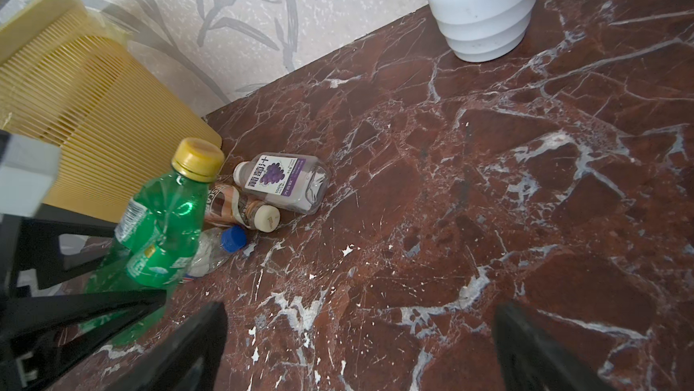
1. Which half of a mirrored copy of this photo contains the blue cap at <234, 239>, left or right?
Right
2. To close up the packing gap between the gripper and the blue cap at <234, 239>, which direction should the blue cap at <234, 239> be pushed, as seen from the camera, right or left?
Right
